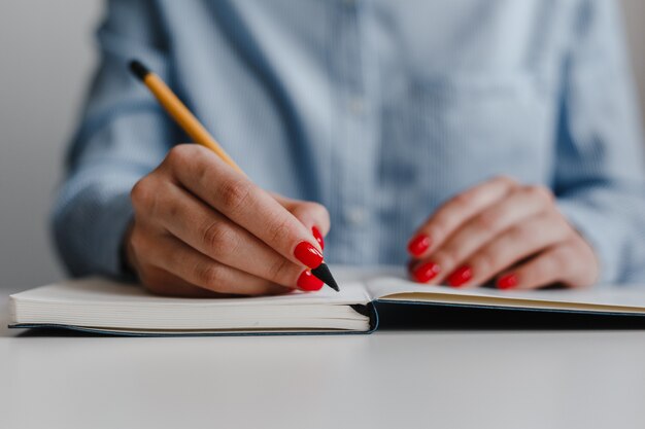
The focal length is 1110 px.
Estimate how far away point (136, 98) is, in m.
0.647
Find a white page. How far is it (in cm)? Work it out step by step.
Location: (188, 312)
Endpoints: (11, 306), (367, 318)
Span in the image = √((367 - 11)² + (318 - 306)²) = 356 px
Physical span ≈ 13.4 cm
Distance from the camera = focal length · physical span / span in the image = 1110 · 13.4 / 356 = 41.8 cm
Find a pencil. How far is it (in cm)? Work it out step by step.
Location: (200, 136)
Endpoints: (134, 60), (338, 290)
Span in the image = √((338 - 134)² + (290 - 60)²) = 307 px
Physical span ≈ 13.6 cm
Distance from the camera = focal length · physical span / span in the image = 1110 · 13.6 / 307 = 49.2 cm
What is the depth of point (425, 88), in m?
0.674
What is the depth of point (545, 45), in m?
0.701
